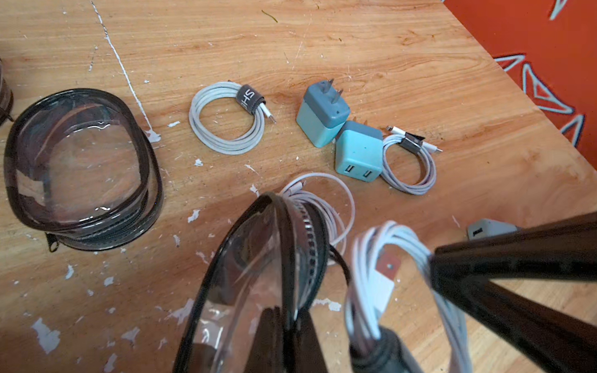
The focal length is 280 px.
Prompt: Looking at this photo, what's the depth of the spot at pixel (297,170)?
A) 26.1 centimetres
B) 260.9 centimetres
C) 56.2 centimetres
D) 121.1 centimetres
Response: A

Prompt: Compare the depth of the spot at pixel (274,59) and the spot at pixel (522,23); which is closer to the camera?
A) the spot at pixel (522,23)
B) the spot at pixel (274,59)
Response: B

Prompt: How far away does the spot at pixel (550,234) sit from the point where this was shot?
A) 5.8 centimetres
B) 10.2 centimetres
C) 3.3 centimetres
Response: B

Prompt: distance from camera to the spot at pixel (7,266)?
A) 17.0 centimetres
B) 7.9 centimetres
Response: A

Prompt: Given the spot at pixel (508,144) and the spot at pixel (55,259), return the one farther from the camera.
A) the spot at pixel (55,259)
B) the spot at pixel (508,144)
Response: B

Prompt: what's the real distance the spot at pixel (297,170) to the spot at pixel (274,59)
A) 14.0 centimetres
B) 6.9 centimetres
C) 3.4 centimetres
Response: A

